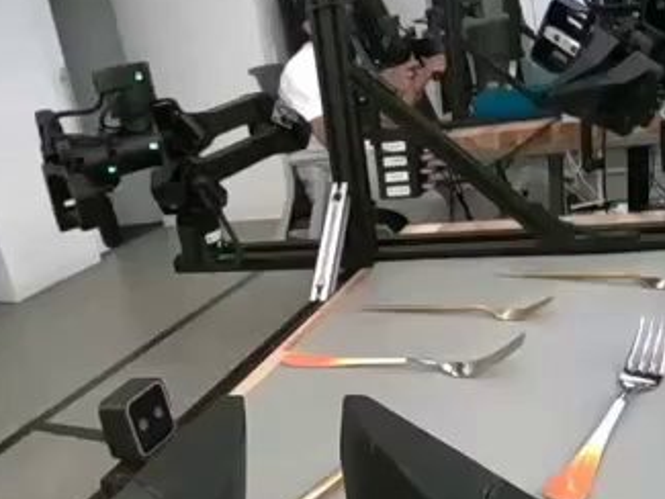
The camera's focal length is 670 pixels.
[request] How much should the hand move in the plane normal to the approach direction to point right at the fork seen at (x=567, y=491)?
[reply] 149 millimeters right, then 141 millimeters down
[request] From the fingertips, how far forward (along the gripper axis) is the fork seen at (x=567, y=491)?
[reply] 185 millimeters
